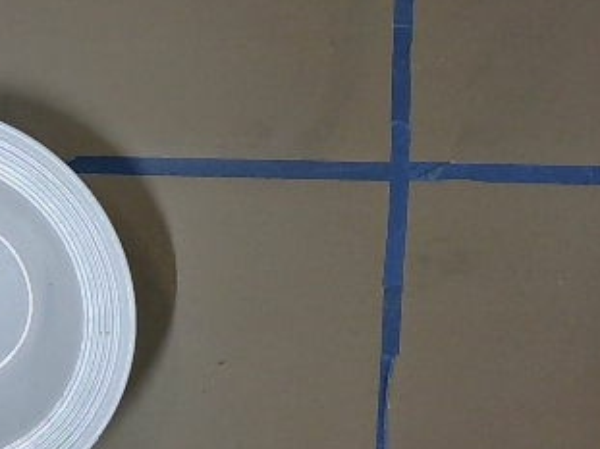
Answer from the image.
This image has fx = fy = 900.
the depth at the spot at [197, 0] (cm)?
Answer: 46.1 cm.
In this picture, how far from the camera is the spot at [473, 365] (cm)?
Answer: 50.5 cm.
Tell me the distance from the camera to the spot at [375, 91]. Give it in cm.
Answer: 47.2 cm.
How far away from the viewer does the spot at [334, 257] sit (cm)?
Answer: 49.1 cm.
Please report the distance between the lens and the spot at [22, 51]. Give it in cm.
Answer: 46.6 cm.
